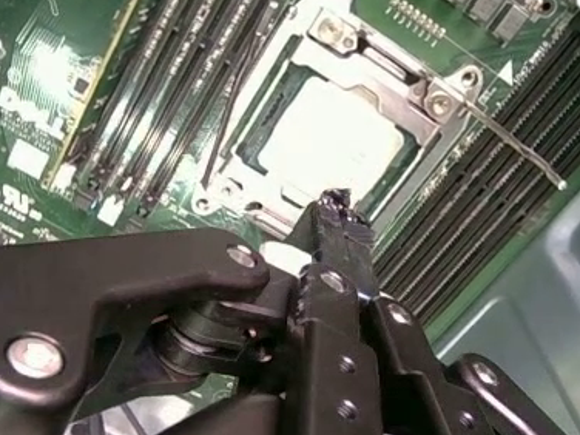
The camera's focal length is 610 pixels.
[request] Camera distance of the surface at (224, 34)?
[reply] 0.215 m
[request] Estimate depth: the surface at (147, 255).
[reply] 0.098 m
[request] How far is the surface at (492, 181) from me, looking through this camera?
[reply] 0.232 m
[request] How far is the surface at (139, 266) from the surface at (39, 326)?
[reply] 0.023 m
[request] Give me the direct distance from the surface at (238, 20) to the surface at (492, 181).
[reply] 0.109 m
